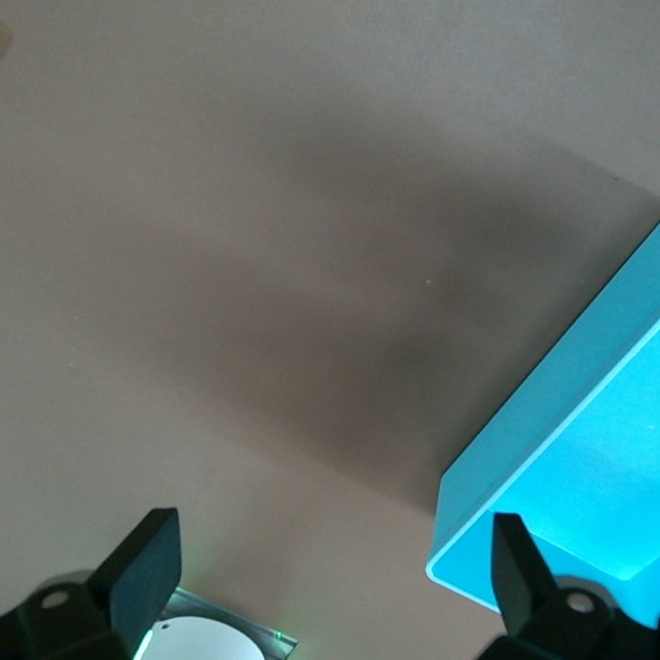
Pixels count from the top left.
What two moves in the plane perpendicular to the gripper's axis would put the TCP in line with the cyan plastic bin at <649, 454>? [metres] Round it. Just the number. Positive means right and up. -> 0.25, -0.08
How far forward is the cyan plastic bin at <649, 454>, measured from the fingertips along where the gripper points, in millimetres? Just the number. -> 279
